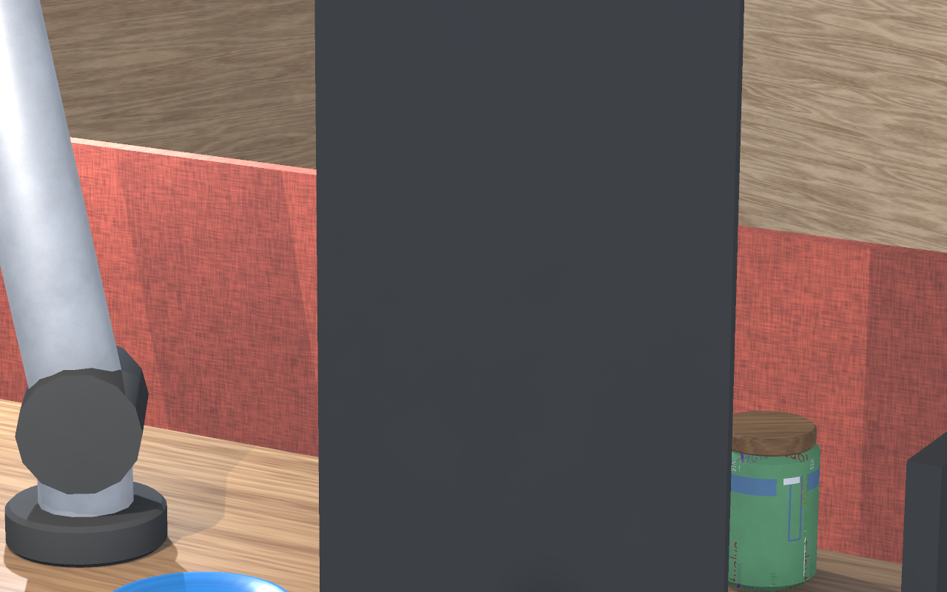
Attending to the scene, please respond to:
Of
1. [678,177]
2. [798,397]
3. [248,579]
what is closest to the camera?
[678,177]

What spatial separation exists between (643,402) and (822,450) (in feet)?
2.31

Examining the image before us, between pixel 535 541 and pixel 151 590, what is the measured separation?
431 mm

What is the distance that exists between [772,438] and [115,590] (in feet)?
1.74

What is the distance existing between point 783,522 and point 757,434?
0.242ft

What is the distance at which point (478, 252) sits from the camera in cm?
208.5

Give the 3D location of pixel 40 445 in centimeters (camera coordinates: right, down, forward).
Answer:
(-35.0, 12.1, 251.1)

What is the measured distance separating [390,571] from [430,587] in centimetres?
3.0

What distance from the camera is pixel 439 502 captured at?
2.13m

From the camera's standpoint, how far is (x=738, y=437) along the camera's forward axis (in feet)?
8.07

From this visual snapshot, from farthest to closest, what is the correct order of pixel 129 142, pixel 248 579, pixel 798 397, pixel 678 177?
pixel 129 142, pixel 798 397, pixel 248 579, pixel 678 177

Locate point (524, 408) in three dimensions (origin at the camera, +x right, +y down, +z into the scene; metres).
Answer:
(0.034, 0.076, 2.112)

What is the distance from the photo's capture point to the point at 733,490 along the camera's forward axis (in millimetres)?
2470

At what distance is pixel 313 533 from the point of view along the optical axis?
2.61 m

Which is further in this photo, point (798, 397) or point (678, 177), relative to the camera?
point (798, 397)

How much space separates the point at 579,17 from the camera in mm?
2042

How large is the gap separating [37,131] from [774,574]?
2.247 feet

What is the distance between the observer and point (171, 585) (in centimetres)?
245.4

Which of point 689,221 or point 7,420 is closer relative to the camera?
point 689,221

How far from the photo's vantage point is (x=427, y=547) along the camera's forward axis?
84.25 inches

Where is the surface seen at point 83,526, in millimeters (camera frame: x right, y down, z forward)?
(-317, 187, 2524)

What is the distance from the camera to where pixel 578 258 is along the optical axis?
6.838ft
